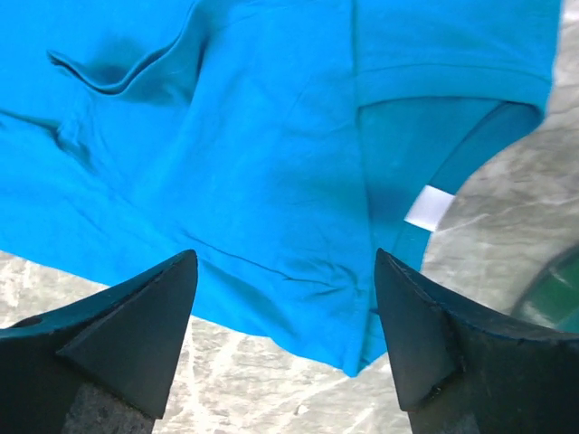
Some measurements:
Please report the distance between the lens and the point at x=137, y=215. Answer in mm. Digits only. 225
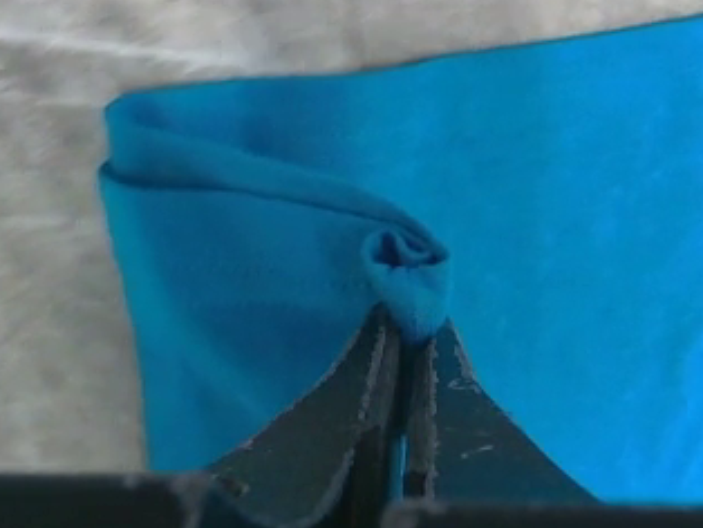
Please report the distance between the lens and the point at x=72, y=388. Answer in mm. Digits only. 206
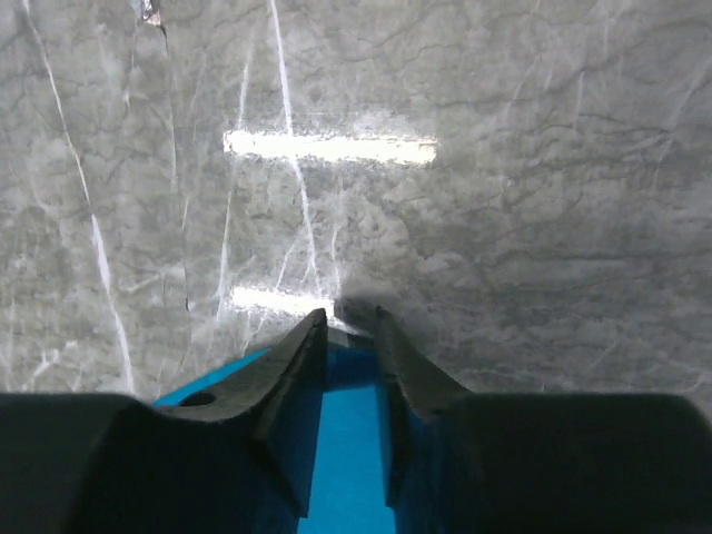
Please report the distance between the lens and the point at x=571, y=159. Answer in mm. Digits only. 121
